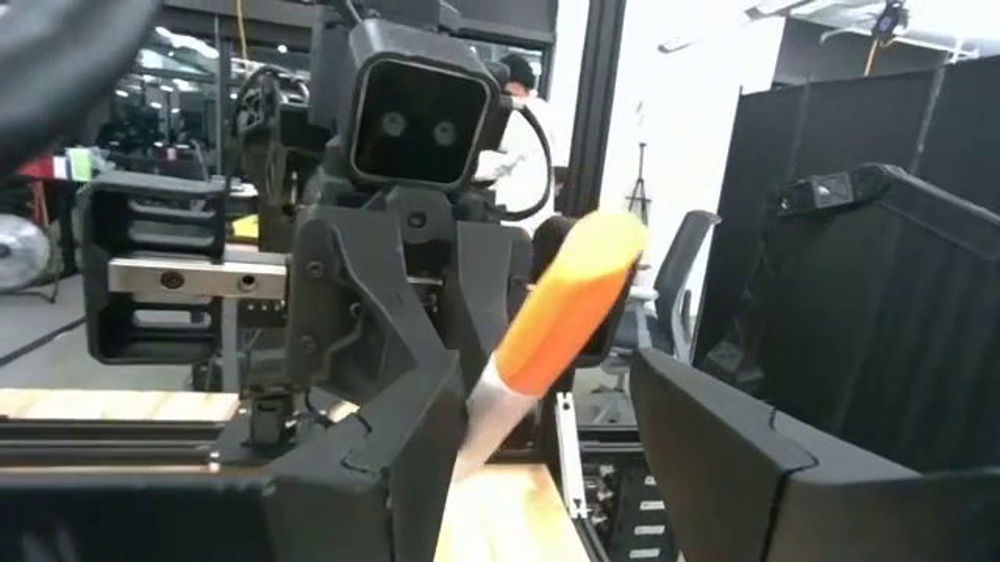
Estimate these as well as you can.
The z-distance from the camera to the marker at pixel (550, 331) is 9.7 cm.
